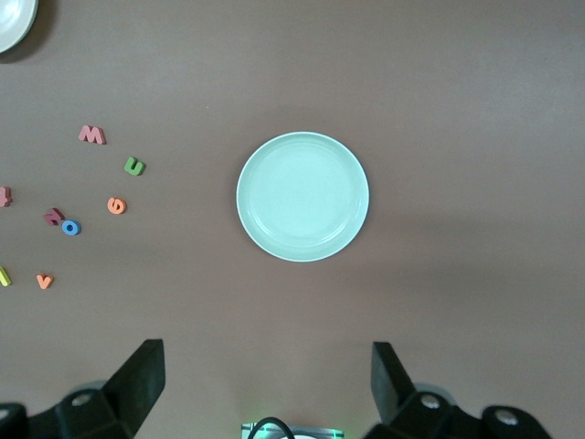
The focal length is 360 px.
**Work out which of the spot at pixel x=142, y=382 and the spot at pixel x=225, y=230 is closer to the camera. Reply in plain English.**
The spot at pixel x=142, y=382.

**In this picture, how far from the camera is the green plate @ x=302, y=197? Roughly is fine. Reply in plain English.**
Looks like 55 centimeters.

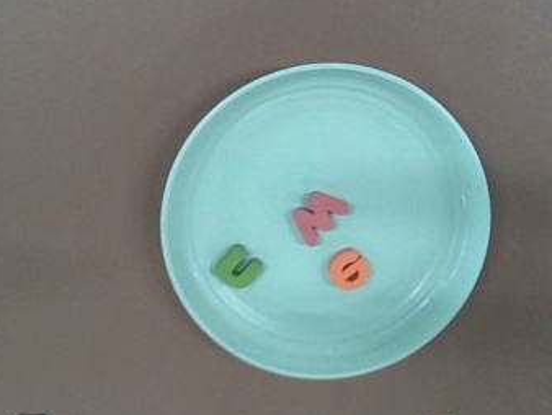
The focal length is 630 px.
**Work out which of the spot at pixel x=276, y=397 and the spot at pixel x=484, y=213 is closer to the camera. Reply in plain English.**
The spot at pixel x=484, y=213.

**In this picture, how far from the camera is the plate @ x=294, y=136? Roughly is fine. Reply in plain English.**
Looks like 38 centimeters.

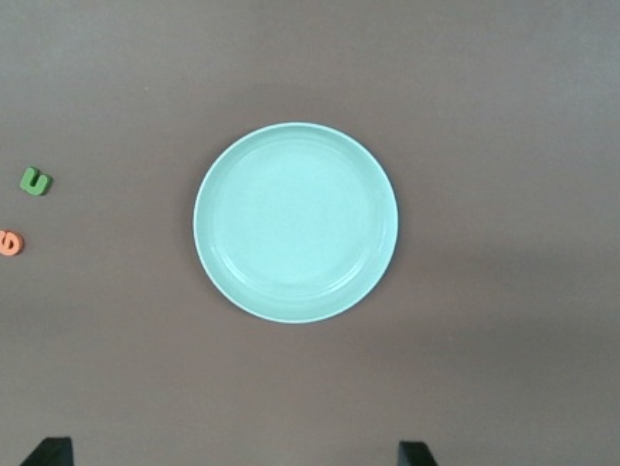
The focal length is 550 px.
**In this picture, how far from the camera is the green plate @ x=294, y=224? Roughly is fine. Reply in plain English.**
Looks like 56 centimeters.

